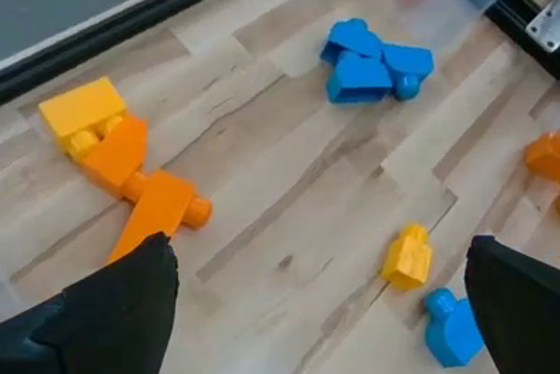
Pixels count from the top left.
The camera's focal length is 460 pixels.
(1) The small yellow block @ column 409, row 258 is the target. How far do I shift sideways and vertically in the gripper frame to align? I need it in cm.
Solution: To line the gripper up with the small yellow block @ column 409, row 258 in its own frame, it should move 10.5 centimeters to the right and 15.8 centimeters down.
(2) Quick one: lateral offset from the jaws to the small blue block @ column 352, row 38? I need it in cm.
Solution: For the small blue block @ column 352, row 38: 6.7 centimeters to the right.
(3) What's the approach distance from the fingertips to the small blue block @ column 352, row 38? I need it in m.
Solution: Something like 0.440 meters.
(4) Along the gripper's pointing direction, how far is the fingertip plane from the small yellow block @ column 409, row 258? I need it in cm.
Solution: 27.1 centimeters.
